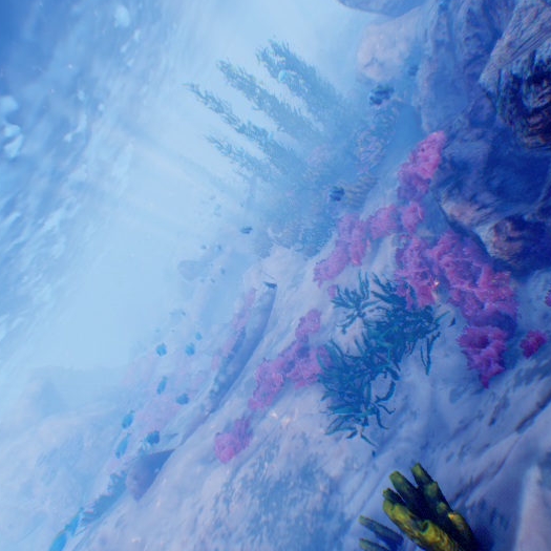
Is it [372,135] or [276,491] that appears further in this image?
[372,135]

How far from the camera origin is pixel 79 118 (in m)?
18.0

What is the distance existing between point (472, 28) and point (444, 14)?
2.54 meters

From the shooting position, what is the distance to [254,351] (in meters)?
15.2

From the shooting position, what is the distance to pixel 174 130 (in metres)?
53.9

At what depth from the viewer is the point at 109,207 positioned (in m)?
39.9

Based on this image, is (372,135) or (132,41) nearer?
(372,135)

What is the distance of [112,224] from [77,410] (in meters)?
31.8

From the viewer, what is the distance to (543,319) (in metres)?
5.53

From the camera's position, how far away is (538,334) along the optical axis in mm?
4813

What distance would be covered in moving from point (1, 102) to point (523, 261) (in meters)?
16.0

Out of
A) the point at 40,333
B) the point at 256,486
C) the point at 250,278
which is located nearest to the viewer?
the point at 256,486

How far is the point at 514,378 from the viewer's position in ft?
15.3

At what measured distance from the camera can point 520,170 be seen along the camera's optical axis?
6.34 metres

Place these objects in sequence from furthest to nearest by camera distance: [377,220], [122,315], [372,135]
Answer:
1. [122,315]
2. [372,135]
3. [377,220]

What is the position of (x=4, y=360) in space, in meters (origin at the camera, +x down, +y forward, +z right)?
(8.68, 34.58, -27.65)

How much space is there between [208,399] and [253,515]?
5.92 metres

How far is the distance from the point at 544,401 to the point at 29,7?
51.0ft

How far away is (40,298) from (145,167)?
75.5 ft

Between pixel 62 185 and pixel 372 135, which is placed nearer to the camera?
pixel 372 135

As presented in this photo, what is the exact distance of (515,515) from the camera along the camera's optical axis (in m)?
2.46

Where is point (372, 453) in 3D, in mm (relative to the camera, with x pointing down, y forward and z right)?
(3886, 7318, 2106)

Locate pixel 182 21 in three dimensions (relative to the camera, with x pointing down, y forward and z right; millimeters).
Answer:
(-18980, 25061, -6969)
